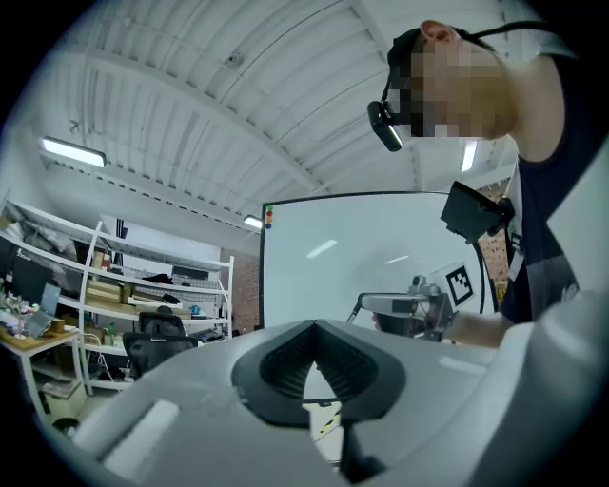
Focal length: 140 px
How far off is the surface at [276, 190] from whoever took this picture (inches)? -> 83.7
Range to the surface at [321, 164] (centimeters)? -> 175.3
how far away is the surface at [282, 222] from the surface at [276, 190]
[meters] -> 1.693
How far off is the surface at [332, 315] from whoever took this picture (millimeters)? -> 504
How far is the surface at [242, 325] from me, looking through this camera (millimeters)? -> 4582
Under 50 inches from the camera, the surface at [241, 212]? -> no
